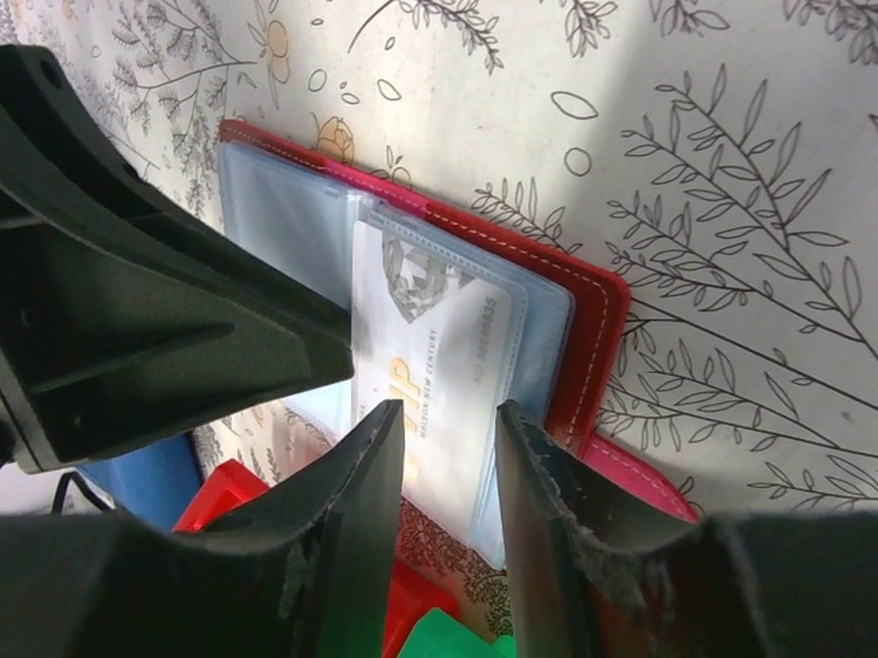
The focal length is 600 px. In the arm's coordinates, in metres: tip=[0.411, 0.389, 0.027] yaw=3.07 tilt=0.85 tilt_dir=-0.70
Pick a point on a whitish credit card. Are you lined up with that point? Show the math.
Whitish credit card: pixel (431, 314)
Spot straight below the gripper: (473, 394)
Offset right in the image ≈ -0.013 m
Offset up in the image ≈ 0.019 m
Image right, in the arm's axes = (cos(yaw), sin(yaw)) = (cos(3.07), sin(3.07)) = (-0.997, 0.072)
Image up, in the arm's axes = (-sin(yaw), cos(yaw)) = (-0.072, -0.997)
Move = offset right * image right + offset up * image up = -0.013 * (-0.997, 0.072) + 0.019 * (-0.072, -0.997) = (0.012, -0.020) m
Goal = tip + move = (0.411, 0.389) + (0.012, -0.020) = (0.423, 0.369) m
Length of the move = sqrt(0.012^2 + (-0.020)^2) = 0.023 m
Lined up (within 0.02 m)? 0.023 >= 0.02, so no
